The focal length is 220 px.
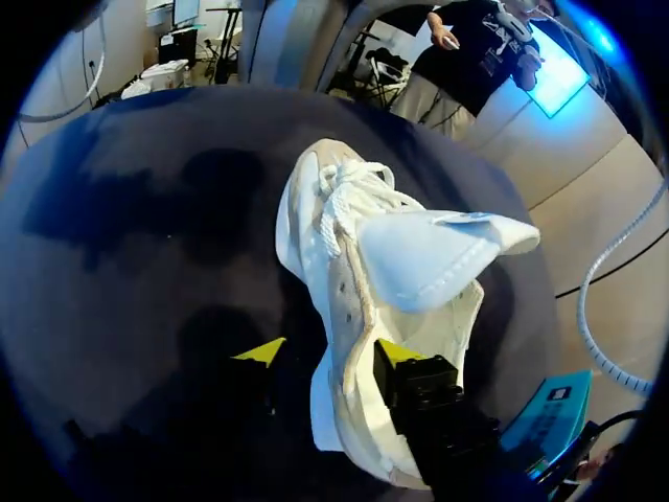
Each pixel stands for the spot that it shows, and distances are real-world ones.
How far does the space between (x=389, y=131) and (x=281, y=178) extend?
0.796 feet

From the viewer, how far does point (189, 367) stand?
131mm

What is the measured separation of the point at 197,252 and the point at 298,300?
10.0 centimetres

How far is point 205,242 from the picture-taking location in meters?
0.173

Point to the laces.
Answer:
(340,204)

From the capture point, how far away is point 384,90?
168.9 cm

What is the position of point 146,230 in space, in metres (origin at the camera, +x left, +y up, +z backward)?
(0.176, 0.024, -0.154)

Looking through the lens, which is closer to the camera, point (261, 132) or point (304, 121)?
point (261, 132)

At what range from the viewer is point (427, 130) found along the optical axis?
0.414 meters

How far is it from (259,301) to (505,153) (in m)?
2.044

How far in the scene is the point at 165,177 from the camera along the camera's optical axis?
7.02 inches

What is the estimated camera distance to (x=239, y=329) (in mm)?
158

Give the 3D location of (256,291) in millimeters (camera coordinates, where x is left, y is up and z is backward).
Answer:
(63, -29, -175)

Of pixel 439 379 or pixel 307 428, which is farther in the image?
pixel 307 428

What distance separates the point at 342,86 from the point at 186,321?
2.519 meters

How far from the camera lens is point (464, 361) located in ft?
0.711

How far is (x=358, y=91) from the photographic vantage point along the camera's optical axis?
6.159 feet

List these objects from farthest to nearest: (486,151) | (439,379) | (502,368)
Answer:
1. (486,151)
2. (502,368)
3. (439,379)
